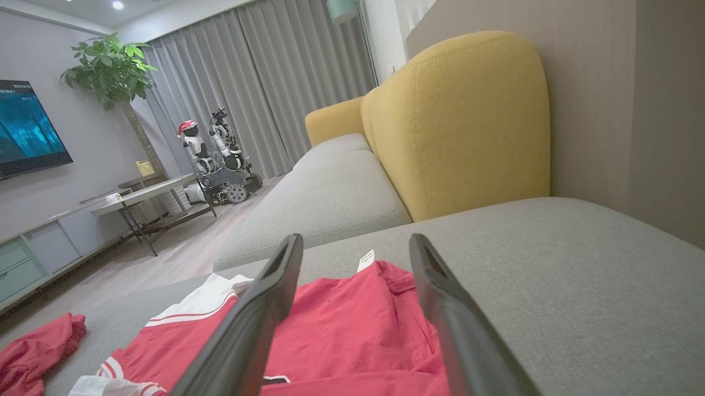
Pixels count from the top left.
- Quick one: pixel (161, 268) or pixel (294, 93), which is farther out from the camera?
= pixel (294, 93)
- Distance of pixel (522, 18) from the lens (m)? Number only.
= 0.59
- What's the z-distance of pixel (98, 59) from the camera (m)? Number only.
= 2.43
